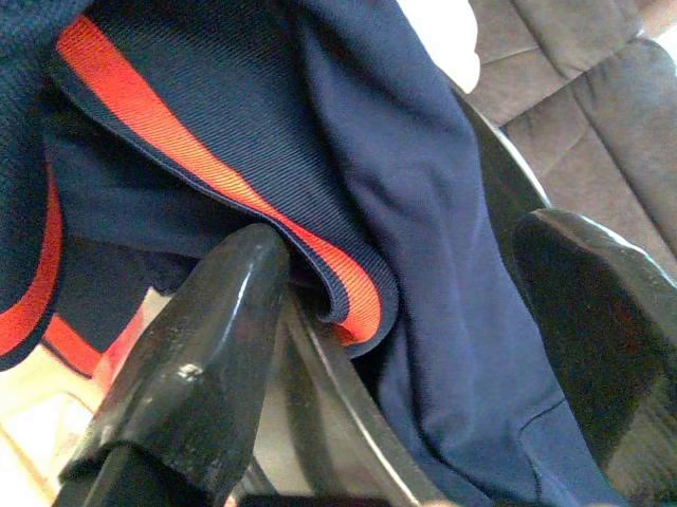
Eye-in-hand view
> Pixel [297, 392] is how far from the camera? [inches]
Depth: 5 inches.
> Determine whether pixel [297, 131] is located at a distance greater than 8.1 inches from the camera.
Nope
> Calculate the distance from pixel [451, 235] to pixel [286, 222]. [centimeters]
My estimate is 5 centimeters.
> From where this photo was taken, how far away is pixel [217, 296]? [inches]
The camera is 3 inches from pixel [217, 296].
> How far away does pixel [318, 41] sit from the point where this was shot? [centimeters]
Roughly 8 centimeters.
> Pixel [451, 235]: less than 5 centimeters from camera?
Nope
